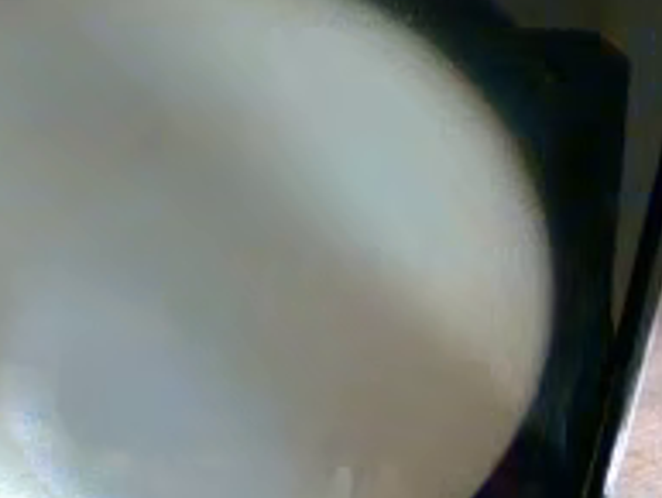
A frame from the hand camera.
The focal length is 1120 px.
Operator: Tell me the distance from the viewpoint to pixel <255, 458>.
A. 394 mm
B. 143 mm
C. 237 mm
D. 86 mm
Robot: D.
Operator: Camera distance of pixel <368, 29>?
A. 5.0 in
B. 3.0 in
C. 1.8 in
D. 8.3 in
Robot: B.
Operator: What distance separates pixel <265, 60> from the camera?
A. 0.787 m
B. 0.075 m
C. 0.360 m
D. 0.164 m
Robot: B.
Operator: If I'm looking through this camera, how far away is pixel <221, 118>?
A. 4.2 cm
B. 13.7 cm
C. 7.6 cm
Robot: C.
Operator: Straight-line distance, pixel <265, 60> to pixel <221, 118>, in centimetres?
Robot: 0.5 cm
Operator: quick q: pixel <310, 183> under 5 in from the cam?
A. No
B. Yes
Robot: B.
